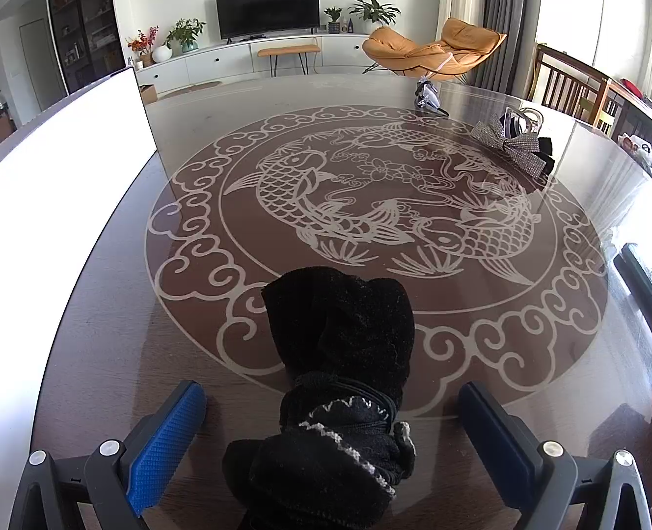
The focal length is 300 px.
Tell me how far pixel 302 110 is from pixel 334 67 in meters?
2.52

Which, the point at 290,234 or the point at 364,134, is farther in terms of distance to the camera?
the point at 364,134

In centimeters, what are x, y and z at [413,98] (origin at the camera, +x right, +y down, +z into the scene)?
(11.8, -23.1, 36.0)

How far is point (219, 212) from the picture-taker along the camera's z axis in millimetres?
185

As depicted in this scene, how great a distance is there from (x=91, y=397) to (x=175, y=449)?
7.1 centimetres

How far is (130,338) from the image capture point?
125mm

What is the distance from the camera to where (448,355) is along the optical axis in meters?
0.12

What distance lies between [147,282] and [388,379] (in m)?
0.14

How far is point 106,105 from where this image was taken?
170 millimetres

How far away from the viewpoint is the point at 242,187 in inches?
8.01

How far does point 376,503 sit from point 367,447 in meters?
0.01

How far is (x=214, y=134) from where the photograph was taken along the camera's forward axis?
0.28m

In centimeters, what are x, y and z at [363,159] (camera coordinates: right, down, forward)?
(2.9, -8.3, 22.9)

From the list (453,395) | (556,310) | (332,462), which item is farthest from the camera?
(556,310)

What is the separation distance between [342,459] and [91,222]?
0.22 m

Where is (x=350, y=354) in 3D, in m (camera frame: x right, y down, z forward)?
(0.007, 0.025, 0.084)

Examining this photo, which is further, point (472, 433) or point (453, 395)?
point (453, 395)

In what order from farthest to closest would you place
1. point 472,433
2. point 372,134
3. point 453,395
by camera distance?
point 372,134
point 453,395
point 472,433

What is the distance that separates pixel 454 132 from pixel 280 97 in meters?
0.22

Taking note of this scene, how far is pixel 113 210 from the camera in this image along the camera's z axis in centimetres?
19.8

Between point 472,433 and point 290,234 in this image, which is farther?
point 290,234

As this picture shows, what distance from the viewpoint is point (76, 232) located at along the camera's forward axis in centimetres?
15.0

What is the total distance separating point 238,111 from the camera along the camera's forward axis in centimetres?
32.5
